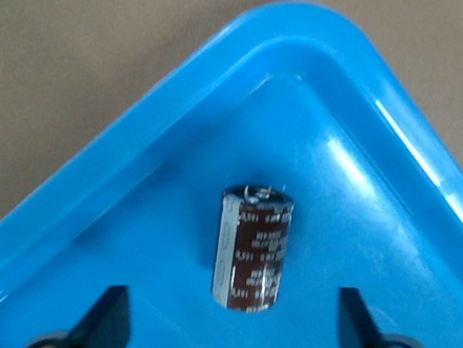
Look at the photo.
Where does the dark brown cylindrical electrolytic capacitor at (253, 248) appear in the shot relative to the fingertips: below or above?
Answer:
above
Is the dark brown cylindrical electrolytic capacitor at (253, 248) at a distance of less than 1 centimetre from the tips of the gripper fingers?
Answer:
no
